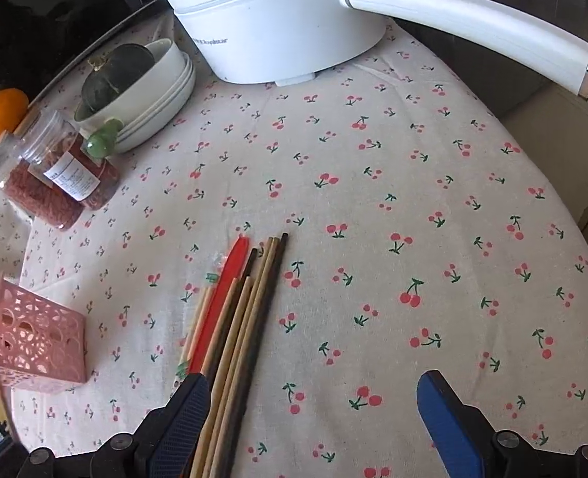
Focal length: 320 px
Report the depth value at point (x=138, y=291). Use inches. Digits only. 9
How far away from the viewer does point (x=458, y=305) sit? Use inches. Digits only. 6
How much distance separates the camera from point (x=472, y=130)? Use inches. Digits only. 9
